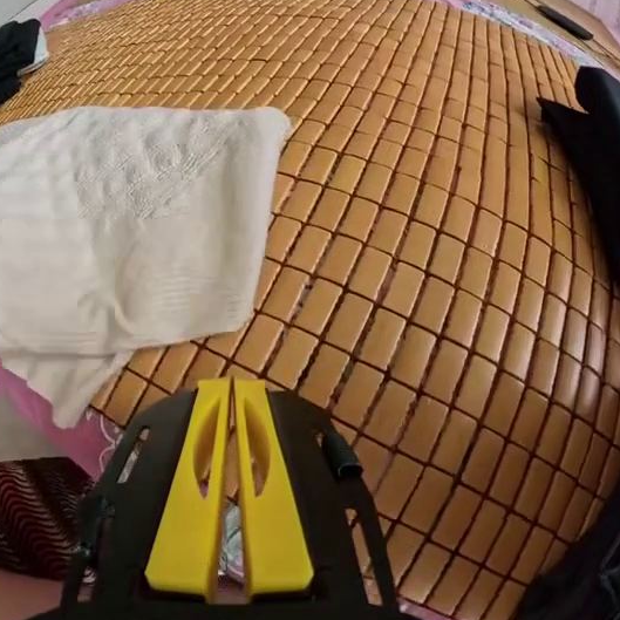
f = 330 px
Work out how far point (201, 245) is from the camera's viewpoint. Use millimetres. 233 millimetres
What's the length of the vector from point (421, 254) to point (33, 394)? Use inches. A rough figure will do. 14 inches
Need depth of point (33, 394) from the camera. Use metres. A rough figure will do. 0.23 metres
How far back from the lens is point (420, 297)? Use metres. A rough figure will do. 0.25 metres
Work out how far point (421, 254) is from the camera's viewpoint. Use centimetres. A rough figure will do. 26 centimetres
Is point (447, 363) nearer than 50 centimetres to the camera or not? Yes
